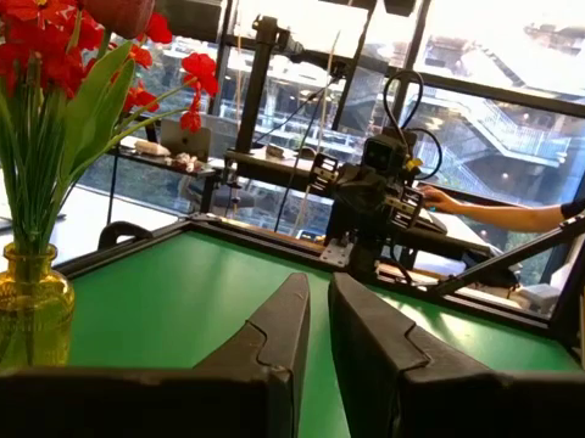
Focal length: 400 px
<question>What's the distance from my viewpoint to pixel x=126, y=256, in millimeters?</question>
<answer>609 millimeters</answer>
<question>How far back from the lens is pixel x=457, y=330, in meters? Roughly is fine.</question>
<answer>0.63 meters</answer>
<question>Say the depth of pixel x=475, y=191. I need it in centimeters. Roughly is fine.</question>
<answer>339 centimeters</answer>
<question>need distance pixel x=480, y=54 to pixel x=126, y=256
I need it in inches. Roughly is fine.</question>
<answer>135 inches</answer>
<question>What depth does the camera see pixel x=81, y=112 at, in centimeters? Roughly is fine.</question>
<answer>24 centimeters</answer>
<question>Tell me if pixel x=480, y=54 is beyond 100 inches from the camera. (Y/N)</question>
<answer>Y</answer>
